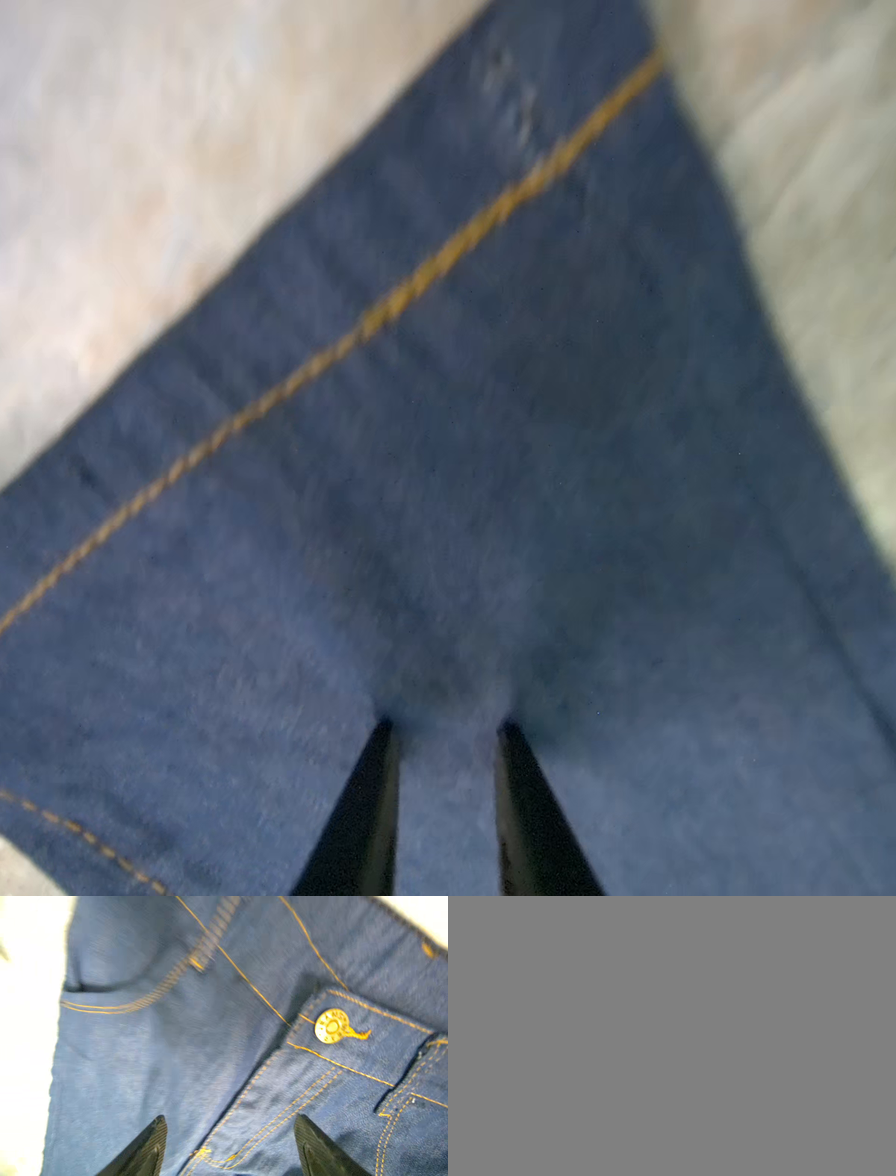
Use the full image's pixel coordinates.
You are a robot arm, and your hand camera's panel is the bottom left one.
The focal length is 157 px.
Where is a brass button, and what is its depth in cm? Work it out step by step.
Location: (331, 1025)
Edges: (339, 1009), (343, 1037)
Size in pixels = √((343 − 339)² + (1037 − 1009)²) = 28 px
True size ≈ 1.8 cm
Distance = focal length × true size / size in pixels = 157 × 1.8 / 28 = 10.1 cm
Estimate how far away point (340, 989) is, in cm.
9.9
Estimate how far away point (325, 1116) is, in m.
0.131
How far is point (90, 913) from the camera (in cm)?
11.7
